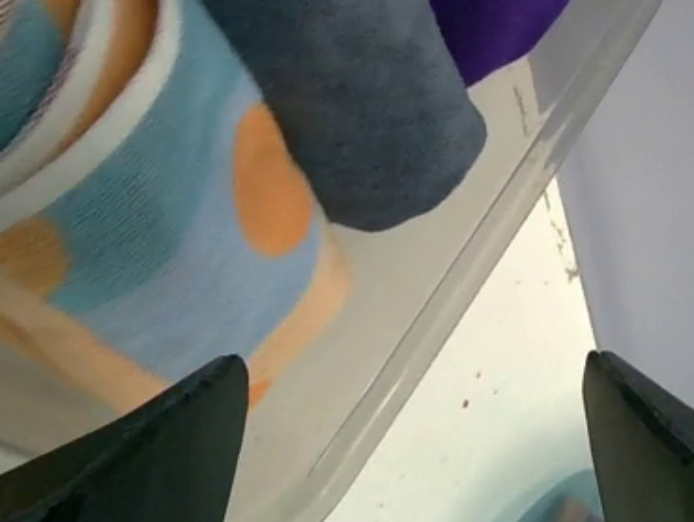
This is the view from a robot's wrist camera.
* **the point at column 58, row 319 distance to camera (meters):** 0.19
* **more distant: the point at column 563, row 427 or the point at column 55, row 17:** point at column 563, row 427
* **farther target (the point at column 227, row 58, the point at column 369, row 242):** point at column 369, row 242
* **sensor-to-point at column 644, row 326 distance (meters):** 0.55
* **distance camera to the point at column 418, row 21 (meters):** 0.21
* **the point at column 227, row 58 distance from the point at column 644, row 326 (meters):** 0.46
